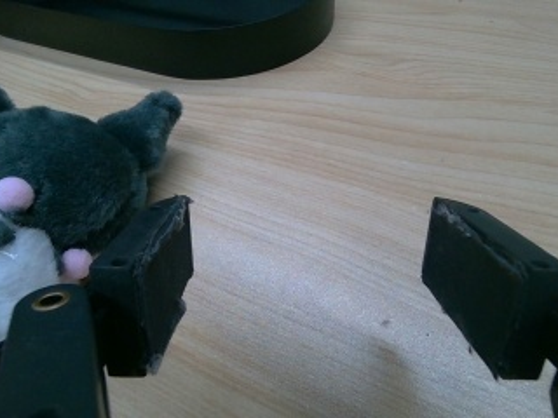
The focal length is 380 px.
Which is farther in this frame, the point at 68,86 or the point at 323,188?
the point at 68,86

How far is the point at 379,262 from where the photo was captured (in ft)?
0.454

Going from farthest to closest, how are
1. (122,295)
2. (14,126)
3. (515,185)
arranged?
(515,185)
(14,126)
(122,295)

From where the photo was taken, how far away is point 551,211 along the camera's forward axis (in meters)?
0.148

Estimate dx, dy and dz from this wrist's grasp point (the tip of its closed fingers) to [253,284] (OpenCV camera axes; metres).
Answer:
(-0.017, 0.019, 0.023)

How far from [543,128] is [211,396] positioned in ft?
0.605

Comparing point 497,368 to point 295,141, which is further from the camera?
point 295,141

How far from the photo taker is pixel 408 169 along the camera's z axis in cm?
16.6

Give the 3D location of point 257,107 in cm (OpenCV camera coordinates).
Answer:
(-1.2, -5.4, 20.0)

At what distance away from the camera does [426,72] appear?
0.212 m

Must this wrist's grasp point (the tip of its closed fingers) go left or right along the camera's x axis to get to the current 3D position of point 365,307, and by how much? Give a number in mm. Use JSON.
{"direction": "right", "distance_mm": 21}

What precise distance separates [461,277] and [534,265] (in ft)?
0.063

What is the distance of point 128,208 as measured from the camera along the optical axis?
0.136 metres

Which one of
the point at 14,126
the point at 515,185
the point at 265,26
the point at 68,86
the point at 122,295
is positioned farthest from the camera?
the point at 68,86

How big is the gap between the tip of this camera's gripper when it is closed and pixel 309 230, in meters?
0.037

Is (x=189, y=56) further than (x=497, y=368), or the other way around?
(x=189, y=56)

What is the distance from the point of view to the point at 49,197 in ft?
0.374

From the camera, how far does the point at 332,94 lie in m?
0.203

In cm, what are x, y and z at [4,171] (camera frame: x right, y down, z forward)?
(-8.3, -1.1, 11.2)

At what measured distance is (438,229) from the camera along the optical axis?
0.311 feet

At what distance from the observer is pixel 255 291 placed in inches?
5.26

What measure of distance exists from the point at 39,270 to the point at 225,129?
0.363 ft

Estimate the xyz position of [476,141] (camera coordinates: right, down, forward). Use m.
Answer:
(0.091, -0.031, 0.175)

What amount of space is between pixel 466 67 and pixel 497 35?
43mm

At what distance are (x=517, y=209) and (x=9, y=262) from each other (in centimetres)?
17.3

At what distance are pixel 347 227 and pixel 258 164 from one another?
5.2 centimetres

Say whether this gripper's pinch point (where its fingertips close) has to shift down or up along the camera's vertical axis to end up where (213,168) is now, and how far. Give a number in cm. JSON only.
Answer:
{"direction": "up", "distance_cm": 2.7}
